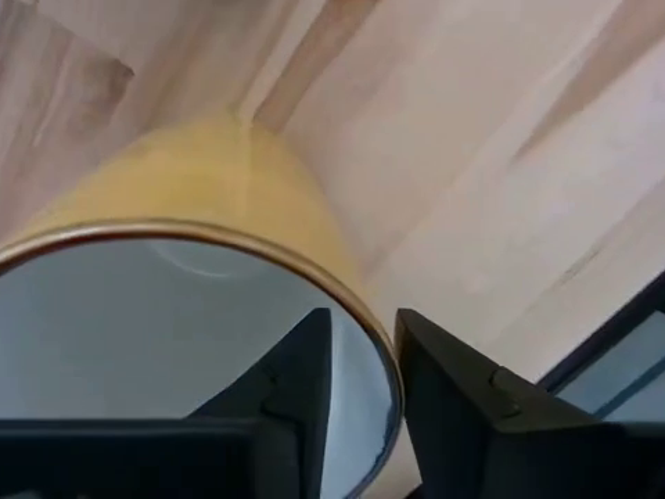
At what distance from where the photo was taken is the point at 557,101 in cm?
21.0

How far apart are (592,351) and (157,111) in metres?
0.290

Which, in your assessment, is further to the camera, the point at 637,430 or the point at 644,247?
the point at 644,247

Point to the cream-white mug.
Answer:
(160, 319)

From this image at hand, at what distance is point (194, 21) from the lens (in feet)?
0.555

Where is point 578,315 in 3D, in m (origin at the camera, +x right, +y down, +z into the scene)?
(0.151, 0.040, 0.275)

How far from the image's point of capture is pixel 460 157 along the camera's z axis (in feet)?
0.713

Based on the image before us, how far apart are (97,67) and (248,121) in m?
0.060

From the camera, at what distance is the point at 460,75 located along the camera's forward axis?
0.198m

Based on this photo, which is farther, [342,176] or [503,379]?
[342,176]

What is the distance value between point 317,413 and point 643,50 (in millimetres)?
224

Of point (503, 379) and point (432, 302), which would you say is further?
point (432, 302)

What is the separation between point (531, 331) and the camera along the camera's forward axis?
0.277 metres

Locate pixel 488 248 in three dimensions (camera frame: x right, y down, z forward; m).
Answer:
(0.085, 0.000, 0.245)

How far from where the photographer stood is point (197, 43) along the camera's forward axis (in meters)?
0.174

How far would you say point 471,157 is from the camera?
0.218 meters

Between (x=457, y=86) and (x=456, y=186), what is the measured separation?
48 millimetres

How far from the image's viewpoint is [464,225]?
23.5cm
